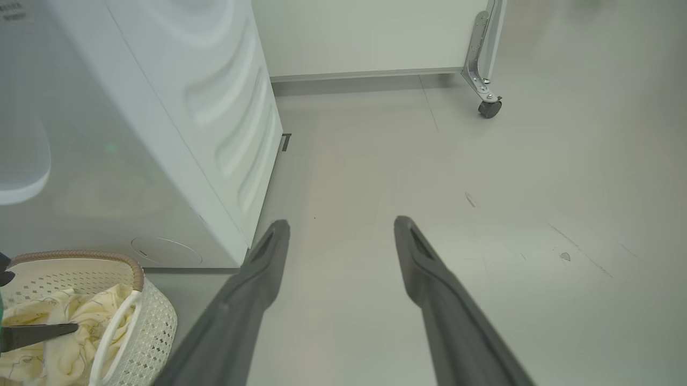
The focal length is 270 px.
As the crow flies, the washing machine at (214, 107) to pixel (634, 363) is 0.731 meters.
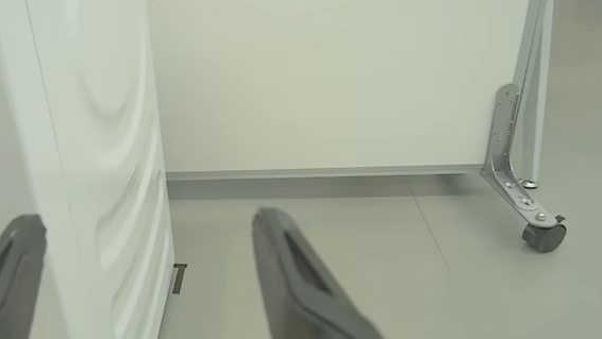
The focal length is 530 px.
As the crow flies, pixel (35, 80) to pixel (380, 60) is 0.752 meters.
